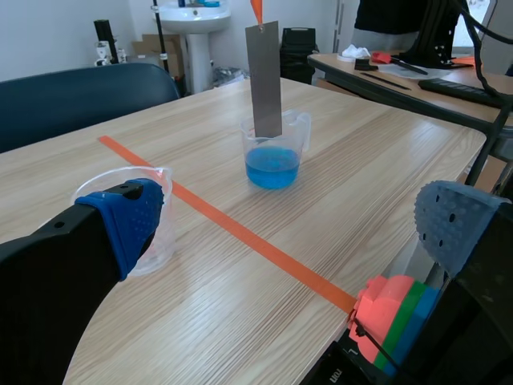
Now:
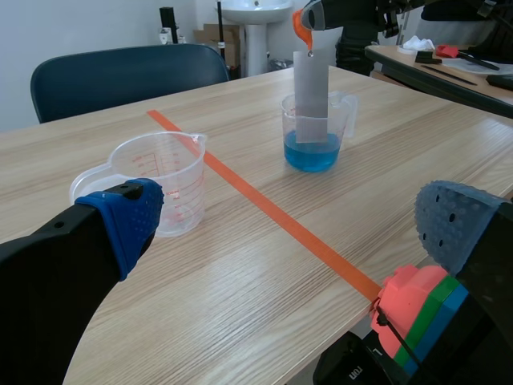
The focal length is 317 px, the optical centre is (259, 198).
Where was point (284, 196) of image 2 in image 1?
[251, 217]
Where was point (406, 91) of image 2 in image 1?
[351, 99]
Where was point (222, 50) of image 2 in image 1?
[165, 62]
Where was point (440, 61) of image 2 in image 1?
[376, 67]
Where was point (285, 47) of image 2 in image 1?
[229, 56]
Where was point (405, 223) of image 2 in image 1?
[368, 231]
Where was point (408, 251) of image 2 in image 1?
[373, 259]
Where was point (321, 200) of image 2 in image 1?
[288, 218]
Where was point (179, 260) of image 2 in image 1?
[157, 298]
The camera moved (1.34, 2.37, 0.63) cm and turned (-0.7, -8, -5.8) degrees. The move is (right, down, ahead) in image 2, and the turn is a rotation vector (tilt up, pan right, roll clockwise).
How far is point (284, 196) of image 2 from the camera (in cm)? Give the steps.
Match in image 1: (251, 217)
Lens distortion: small
Without the rotation = (251, 217) rotated by (0.7, 8, 5.8) degrees = (294, 215)
Parallax in y = 215 - 196 = 19 px
Pixels from centre = 215 - 198 = 17 px
Depth = (focal length * move down - pixels from centre * move ahead) / parallax = (317 * 2.37 - 17 * 0.63) / 19 = (751.29 - 10.71) / 19 = 740.58 / 19 = 39.0 cm
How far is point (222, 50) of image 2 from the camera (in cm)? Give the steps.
Match in image 1: (165, 62)
Lens distortion: small
Without the rotation = (165, 62) rotated by (0.7, 8, 5.8) degrees = (225, 55)
Parallax in y = 55 - 50 = 5 px, too small to triangulate
Depth ~ 206.6 cm
